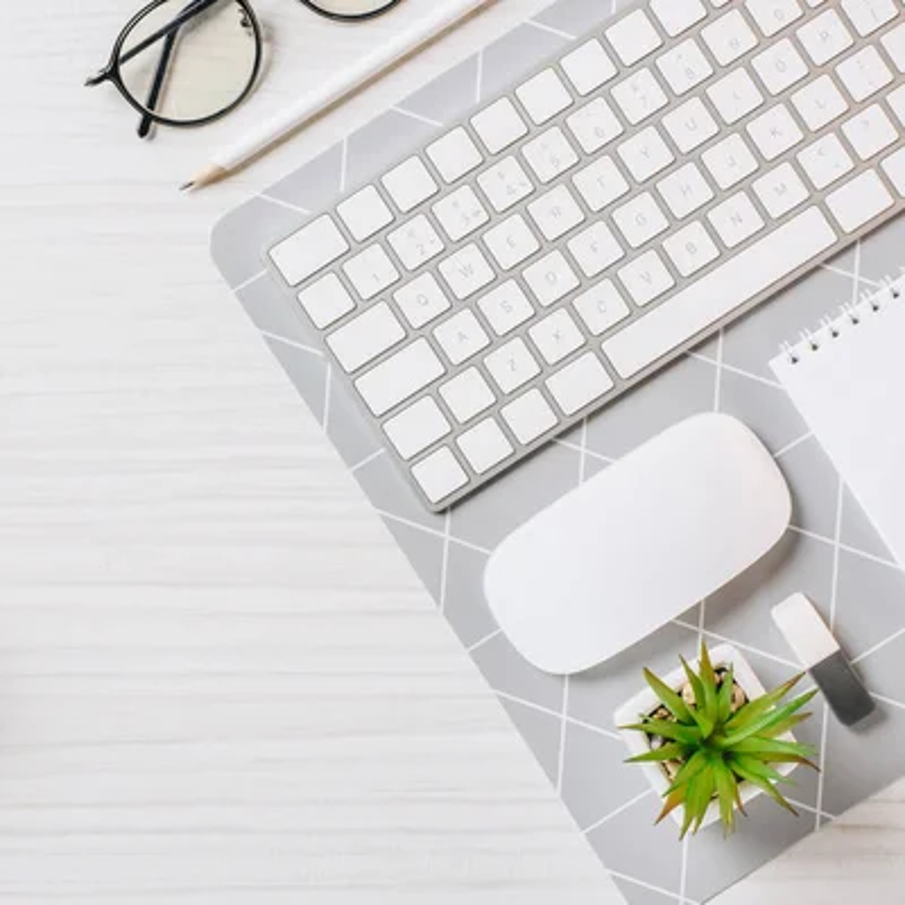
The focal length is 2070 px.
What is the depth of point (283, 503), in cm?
73.2
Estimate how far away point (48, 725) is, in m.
0.735
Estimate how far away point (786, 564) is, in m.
0.722
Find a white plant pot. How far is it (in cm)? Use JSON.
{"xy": [654, 702], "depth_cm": 70.9}
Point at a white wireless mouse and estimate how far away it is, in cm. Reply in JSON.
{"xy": [639, 544], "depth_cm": 70.4}
